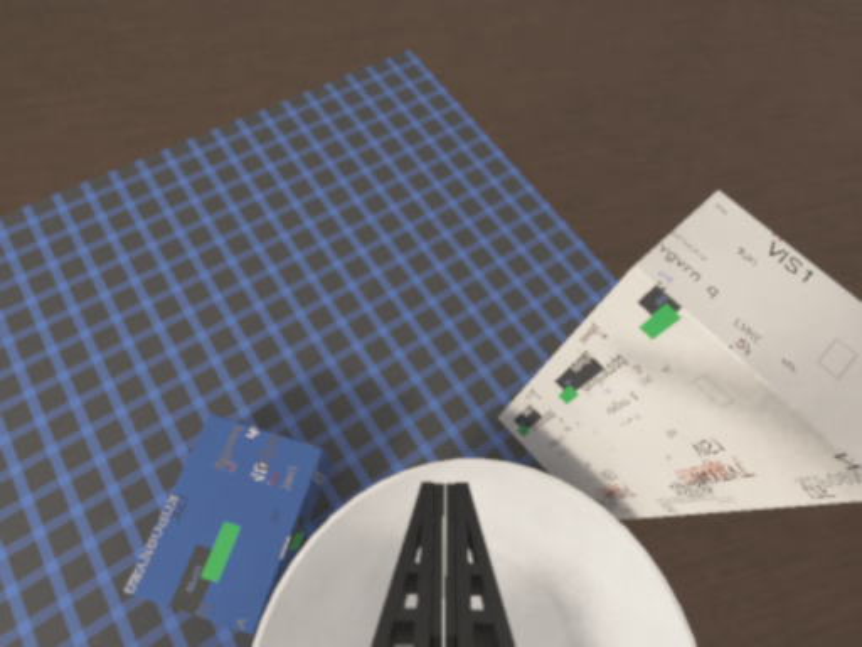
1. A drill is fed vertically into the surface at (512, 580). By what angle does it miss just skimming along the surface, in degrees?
90
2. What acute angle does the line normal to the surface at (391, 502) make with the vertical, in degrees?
61
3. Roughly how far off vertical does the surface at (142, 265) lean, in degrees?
90
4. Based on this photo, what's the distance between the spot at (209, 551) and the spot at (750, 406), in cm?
27.2
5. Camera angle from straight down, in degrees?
24
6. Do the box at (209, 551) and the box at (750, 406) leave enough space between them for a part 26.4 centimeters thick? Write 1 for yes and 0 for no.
0
